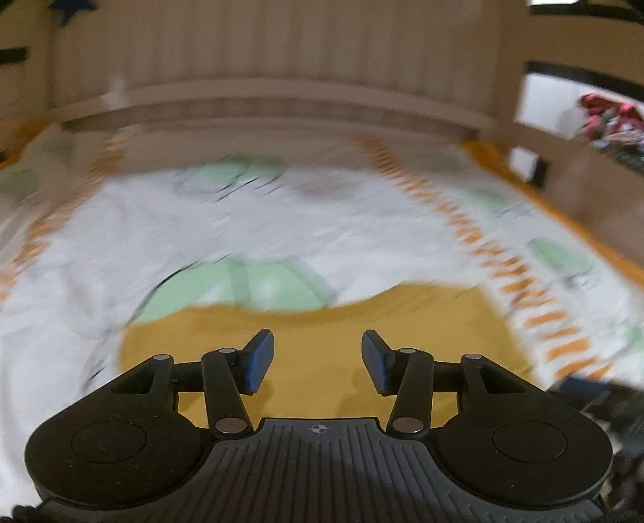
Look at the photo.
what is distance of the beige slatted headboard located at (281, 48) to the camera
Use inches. 30.4 in, roughly.
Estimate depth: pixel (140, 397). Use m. The camera is 0.064 m from pixel (140, 397).
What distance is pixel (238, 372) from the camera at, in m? It's roughly 0.105 m from the lens.
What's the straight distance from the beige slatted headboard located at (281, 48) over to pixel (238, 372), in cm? My estimate is 100.7 cm.
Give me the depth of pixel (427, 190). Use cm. Somewhere near 64.6 cm.
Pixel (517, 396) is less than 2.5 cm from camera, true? No.
